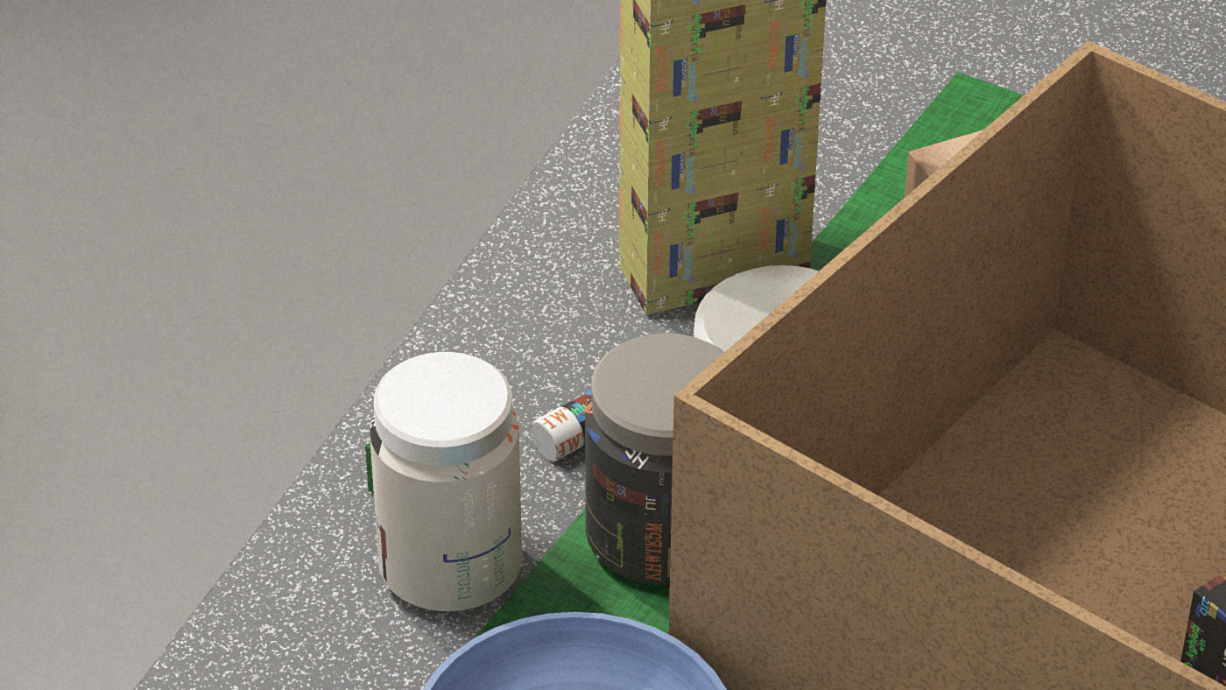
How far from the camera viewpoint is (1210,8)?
1.703 m

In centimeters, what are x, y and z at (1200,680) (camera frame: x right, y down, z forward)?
(21.0, 12.0, 111.3)

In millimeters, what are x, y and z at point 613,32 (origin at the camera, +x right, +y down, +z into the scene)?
(0, -274, 2728)

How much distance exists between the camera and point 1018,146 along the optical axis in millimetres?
1371

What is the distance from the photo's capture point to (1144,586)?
1376mm

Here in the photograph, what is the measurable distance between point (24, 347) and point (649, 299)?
3.394 feet

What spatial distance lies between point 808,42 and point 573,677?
0.322m

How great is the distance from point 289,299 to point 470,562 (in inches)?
45.23

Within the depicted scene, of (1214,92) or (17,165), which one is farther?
(17,165)

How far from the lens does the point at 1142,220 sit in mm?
1425

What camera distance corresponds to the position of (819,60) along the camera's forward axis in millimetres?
1443

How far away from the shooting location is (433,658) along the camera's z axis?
53.15 inches

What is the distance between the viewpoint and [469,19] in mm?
2742

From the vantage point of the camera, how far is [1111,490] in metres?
1.420

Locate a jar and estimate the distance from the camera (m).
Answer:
(447, 482), 1.306 m

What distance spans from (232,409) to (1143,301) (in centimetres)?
106.7

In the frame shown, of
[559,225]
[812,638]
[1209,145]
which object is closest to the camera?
[812,638]

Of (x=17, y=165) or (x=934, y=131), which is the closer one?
(x=934, y=131)
